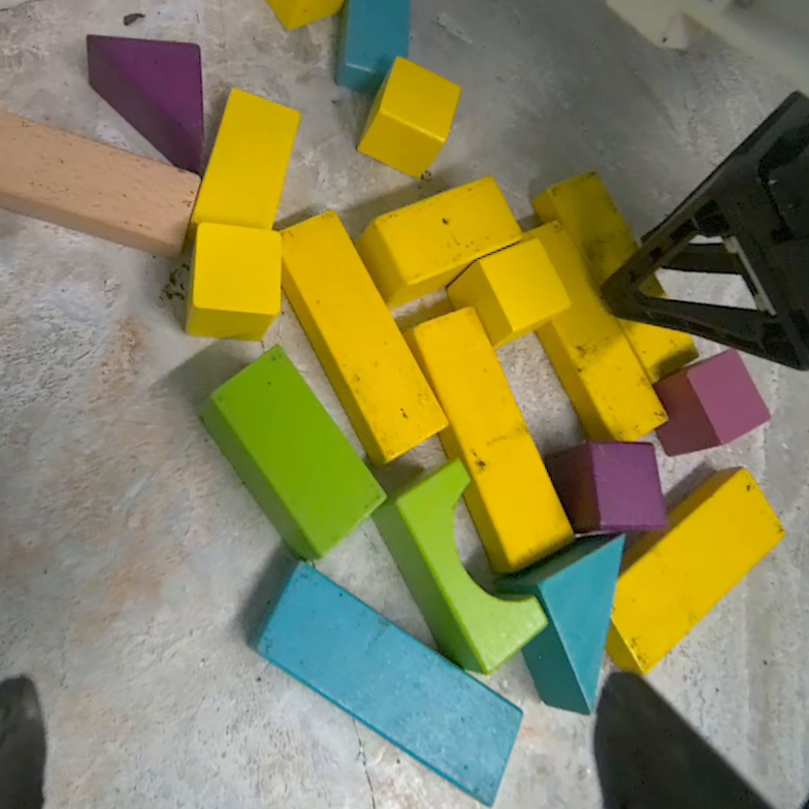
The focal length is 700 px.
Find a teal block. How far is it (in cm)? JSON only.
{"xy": [328, 641], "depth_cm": 22.2}
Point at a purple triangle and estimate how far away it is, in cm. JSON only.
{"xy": [142, 73], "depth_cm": 25.5}
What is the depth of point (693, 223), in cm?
24.4
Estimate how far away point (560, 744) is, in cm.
24.3
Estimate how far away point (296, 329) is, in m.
0.27
